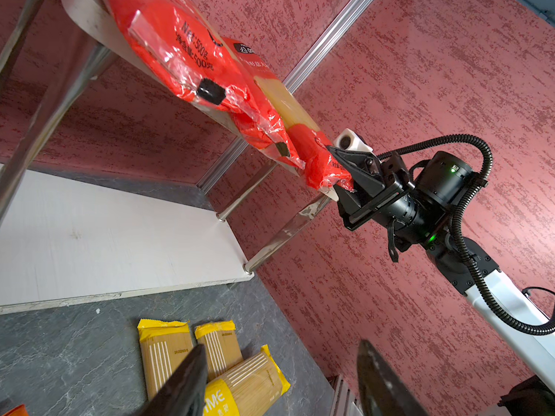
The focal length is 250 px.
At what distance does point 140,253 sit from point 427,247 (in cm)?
44.2

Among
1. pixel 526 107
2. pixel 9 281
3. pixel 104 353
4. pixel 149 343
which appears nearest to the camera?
pixel 9 281

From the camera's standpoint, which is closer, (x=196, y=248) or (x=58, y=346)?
(x=58, y=346)

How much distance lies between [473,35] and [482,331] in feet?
2.290

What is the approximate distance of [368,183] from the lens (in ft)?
0.996

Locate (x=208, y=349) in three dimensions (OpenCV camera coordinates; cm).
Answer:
(-12.4, 23.8, 44.9)

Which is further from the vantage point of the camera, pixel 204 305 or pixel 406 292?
pixel 406 292

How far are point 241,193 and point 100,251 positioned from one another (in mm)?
349

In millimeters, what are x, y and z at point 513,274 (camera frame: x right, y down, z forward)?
(572, 150, 591)

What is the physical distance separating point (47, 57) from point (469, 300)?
26.83 inches

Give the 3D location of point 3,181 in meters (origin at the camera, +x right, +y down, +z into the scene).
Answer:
(-0.193, -0.018, 0.180)

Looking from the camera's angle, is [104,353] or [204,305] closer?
[104,353]

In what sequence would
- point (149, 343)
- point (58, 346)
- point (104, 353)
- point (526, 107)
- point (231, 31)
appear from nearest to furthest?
1. point (58, 346)
2. point (104, 353)
3. point (149, 343)
4. point (231, 31)
5. point (526, 107)

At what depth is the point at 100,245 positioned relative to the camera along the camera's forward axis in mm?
374

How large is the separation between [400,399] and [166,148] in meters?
0.719

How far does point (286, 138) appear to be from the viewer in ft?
0.704

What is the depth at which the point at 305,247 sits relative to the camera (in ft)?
2.577

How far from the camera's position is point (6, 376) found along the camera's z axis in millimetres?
269

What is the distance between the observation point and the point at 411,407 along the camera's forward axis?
0.204ft

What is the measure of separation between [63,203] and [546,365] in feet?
2.229

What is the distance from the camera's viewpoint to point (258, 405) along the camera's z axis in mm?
418

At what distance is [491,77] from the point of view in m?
0.613

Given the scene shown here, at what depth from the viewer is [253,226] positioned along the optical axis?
33.78 inches
